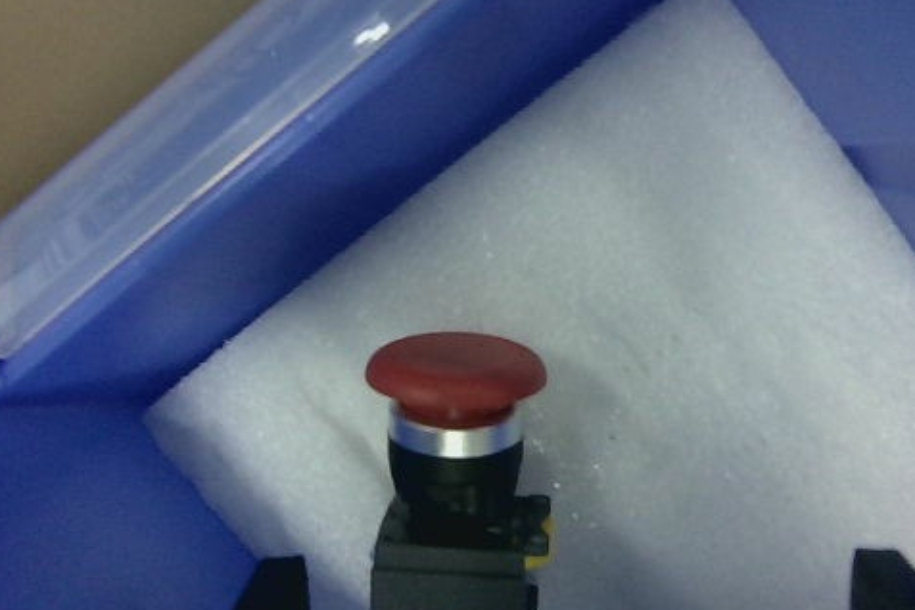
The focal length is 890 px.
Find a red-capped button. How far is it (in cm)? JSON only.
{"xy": [457, 380], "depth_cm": 17.5}
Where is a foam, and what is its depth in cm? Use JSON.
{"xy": [770, 399], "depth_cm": 21.0}
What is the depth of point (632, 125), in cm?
20.4
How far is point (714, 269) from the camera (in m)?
0.207
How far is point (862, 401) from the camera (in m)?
0.210
